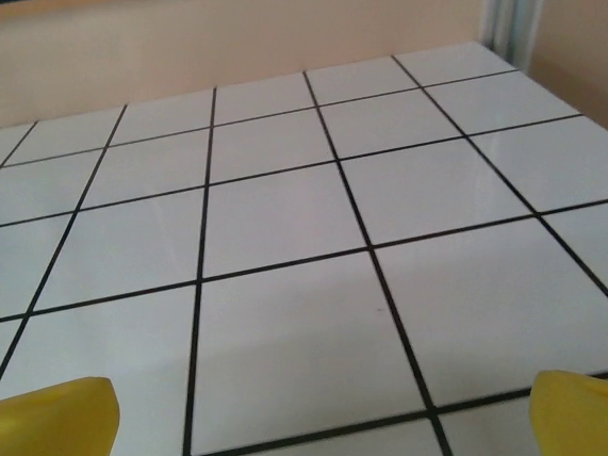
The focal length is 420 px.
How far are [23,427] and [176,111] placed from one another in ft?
1.333

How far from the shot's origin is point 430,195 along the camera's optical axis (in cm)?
27.1

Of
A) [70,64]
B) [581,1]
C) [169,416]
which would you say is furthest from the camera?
[70,64]

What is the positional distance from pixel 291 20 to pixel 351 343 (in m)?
0.363

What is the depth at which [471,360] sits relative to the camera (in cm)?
17.9

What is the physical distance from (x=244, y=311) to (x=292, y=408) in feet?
0.200

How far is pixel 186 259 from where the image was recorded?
25.6cm

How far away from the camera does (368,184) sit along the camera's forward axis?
29.0cm

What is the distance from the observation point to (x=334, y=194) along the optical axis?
0.941ft

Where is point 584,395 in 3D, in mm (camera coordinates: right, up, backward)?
(50, -30, -73)

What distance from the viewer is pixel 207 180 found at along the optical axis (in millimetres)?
323

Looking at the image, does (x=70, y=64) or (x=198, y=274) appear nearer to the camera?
(x=198, y=274)

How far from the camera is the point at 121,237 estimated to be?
28.4 cm

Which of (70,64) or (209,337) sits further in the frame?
(70,64)

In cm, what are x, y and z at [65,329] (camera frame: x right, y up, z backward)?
(-12.9, -5.5, -22.7)

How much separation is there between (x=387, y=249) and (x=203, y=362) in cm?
11.5

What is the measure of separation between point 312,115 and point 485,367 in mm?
272

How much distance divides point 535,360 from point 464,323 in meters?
0.032

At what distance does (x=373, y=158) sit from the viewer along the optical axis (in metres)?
0.316

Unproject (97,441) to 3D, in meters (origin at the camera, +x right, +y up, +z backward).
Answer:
(-0.043, -0.044, -0.086)

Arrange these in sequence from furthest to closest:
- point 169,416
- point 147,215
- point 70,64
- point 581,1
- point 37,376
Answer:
point 70,64, point 581,1, point 147,215, point 37,376, point 169,416

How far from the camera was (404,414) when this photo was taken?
165mm

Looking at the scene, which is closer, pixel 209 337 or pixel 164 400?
pixel 164 400
